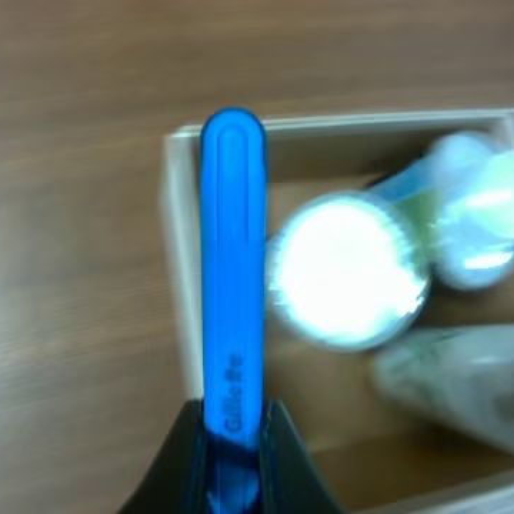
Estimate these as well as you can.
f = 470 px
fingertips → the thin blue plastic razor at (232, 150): 5.5 cm
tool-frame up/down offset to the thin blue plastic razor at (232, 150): 5.5 cm up
